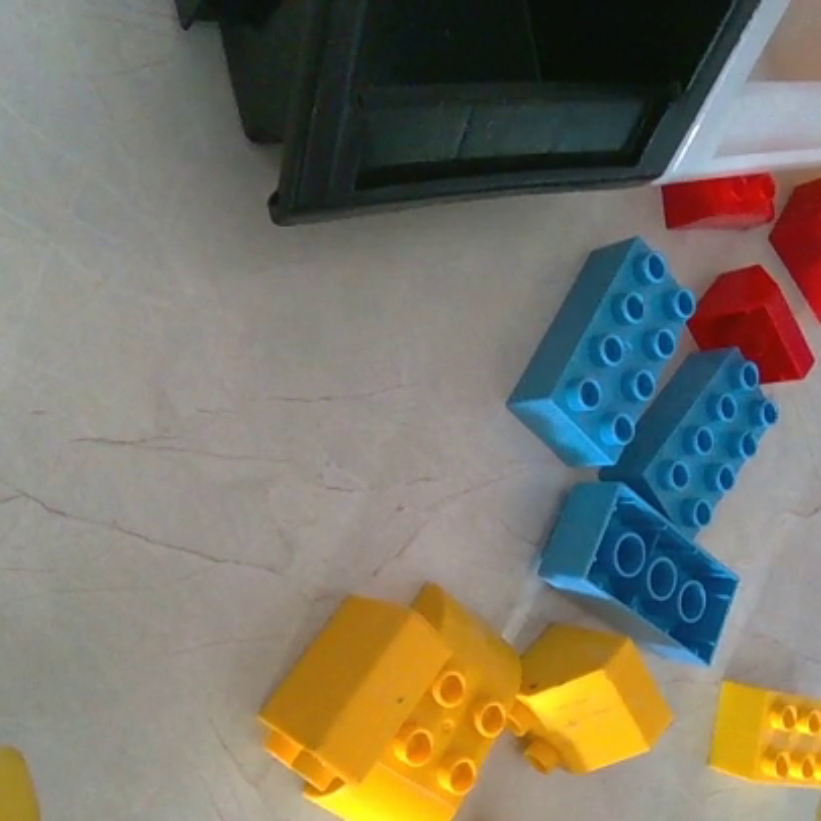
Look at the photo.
Operator: Consider two statements: the yellow lego seen at 777,737 is to the right of the blue lego seen at 583,393, and the yellow lego seen at 777,737 is to the left of the blue lego seen at 583,393. Which statement fails, the second claim or the first claim?
Robot: the second claim
Operator: Turn the picture upside down. Is the yellow lego seen at 777,737 now to the right or left of the blue lego seen at 583,393?
Robot: left
Operator: With y measured upward from the image's bottom edge, which of the yellow lego seen at 777,737 or the blue lego seen at 583,393 comes first when sorting by y ascending?
Robot: the yellow lego
